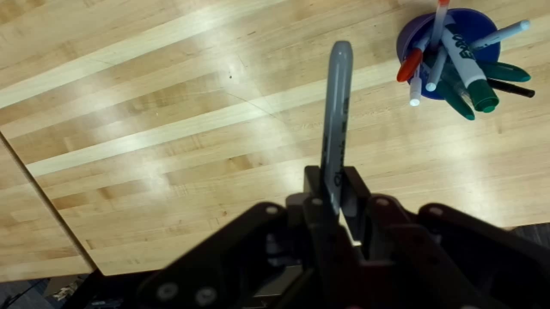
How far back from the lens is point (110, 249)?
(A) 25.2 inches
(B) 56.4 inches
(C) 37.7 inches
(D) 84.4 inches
A
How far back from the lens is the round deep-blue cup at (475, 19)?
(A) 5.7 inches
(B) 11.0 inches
B
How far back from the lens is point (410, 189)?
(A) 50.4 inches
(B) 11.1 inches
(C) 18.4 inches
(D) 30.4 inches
C
